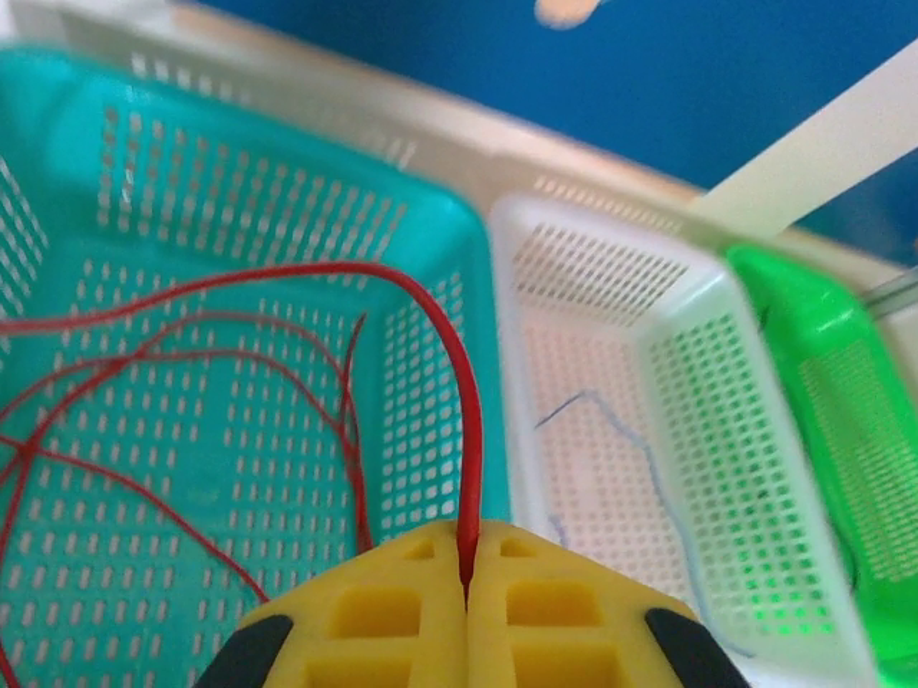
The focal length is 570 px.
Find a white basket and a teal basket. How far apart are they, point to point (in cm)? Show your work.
White basket: pixel (680, 480), depth ≈ 47.8 cm
Teal basket: pixel (141, 187), depth ≈ 31.1 cm
Difference in the image plane ≈ 41.9 cm
Depth difference = 47.8 - 31.1 = 16.7 cm
Total distance = sqrt(difference in the image plane^2 + depth difference^2) = sqrt(41.9^2 + 16.7^2) = 45.1 cm
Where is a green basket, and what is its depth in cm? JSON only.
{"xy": [849, 400], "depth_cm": 61.7}
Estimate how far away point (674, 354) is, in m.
0.509
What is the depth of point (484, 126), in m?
0.382
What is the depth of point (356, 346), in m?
0.389
